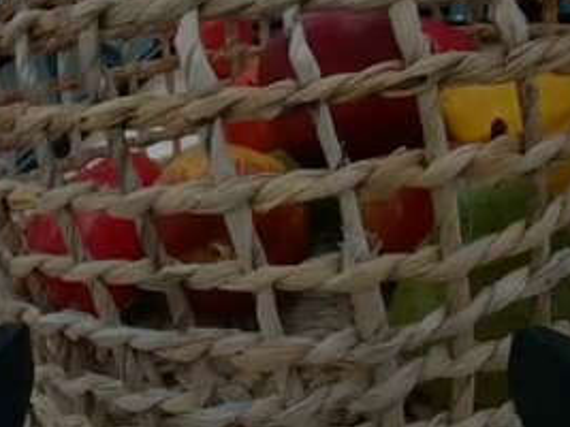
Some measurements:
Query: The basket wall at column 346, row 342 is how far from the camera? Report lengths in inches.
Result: 7.4 in or so.
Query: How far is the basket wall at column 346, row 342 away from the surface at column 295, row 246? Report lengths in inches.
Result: Somewhere around 1.2 in.
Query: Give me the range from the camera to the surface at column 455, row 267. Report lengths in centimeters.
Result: 18.4 cm or so.
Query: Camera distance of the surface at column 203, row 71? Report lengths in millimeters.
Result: I'd say 174 mm.
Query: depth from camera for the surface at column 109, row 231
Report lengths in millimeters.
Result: About 200 mm.
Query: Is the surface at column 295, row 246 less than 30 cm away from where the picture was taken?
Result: Yes
